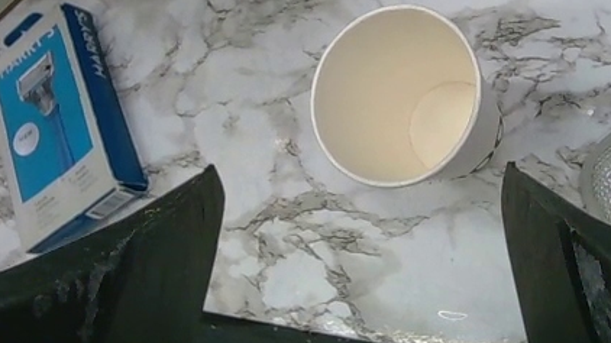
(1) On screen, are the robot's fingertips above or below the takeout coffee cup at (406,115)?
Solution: Below.
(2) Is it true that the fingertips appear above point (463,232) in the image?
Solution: Yes.
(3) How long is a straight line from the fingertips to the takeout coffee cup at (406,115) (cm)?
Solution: 22.7 cm.
